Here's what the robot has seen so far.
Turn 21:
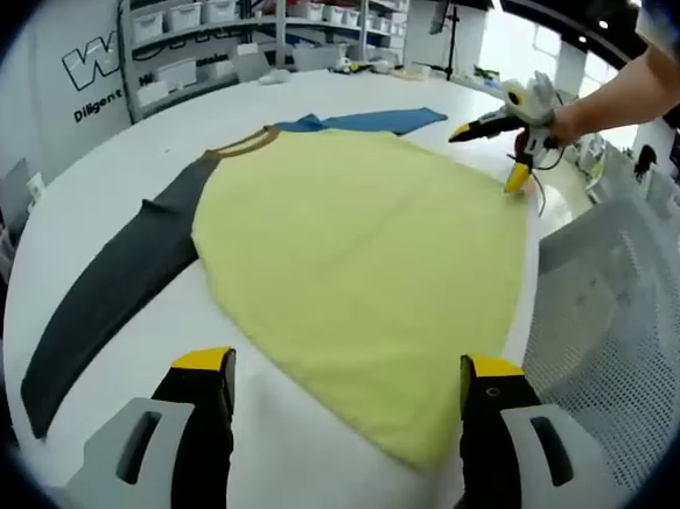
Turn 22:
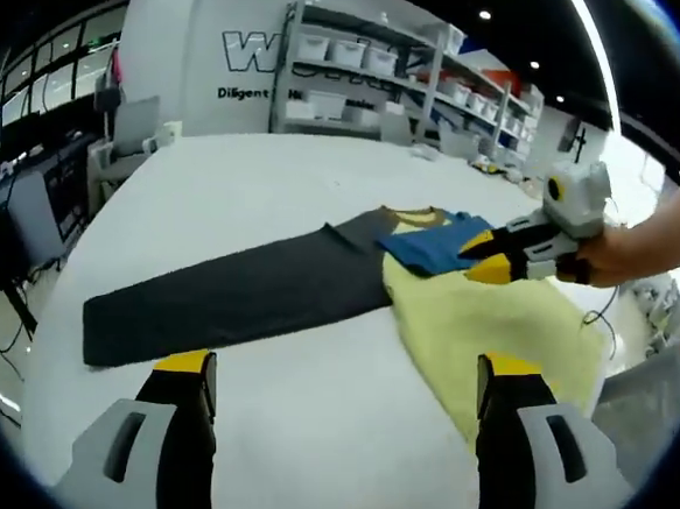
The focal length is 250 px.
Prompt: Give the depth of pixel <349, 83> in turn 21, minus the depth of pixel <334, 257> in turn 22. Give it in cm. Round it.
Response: 51 cm.

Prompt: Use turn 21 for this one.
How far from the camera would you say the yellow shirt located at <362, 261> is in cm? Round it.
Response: 20 cm.

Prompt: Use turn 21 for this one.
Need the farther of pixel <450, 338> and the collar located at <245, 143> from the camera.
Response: The collar located at <245, 143>.

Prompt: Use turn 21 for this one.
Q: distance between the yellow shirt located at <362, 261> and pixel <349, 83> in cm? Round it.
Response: 91 cm.

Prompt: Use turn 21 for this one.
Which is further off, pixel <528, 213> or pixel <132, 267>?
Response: Pixel <528, 213>.

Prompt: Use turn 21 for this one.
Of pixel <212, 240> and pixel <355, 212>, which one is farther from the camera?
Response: Pixel <355, 212>.

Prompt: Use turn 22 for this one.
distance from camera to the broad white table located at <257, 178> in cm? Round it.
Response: 46 cm.

